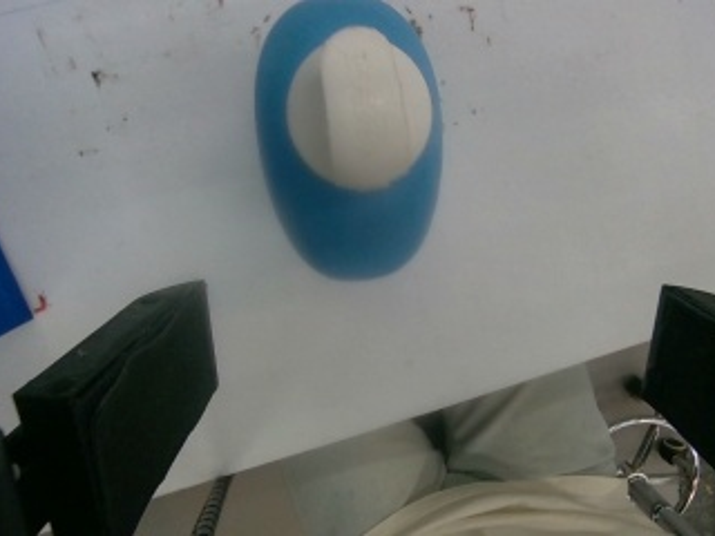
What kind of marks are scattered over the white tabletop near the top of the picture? small dark brownish specks
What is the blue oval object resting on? a white tabletop
Along the viewing direction, how far away is the spot at pixel (246, 463)? 327 mm
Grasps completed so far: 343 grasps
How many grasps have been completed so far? 343 grasps
The point at (349, 132) is how far from the camera? 104 mm
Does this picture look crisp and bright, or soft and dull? It looks rather soft and dull, with slightly blurry details and muted light.
So how far is the spot at pixel (374, 420) from the point at (349, 132)? 262 mm
